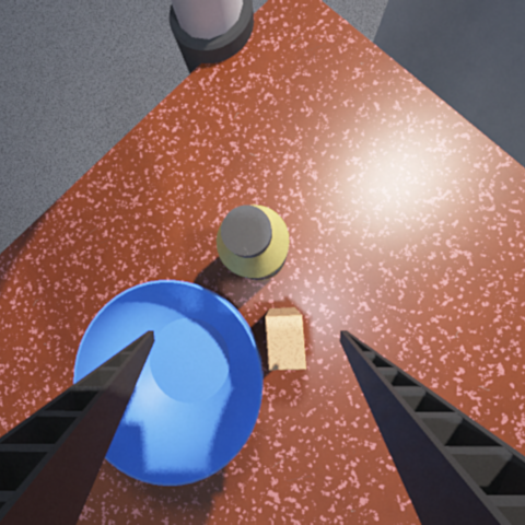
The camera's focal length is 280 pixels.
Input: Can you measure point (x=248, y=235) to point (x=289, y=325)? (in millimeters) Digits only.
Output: 68
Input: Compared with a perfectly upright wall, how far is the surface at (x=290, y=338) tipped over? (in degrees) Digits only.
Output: 90
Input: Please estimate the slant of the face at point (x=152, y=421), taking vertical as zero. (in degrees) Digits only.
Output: 44
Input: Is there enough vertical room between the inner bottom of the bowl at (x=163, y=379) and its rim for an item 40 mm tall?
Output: Yes.
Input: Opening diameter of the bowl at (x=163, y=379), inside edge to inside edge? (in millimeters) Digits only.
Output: 149
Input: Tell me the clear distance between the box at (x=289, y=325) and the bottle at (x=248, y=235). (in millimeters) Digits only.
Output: 28
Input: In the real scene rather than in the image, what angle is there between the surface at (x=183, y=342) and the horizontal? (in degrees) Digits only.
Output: 0
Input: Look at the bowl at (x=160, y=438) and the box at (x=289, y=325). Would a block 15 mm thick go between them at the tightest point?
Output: No.
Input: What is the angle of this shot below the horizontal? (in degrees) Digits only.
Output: 83
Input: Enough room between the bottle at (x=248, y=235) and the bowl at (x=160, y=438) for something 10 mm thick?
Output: Yes.
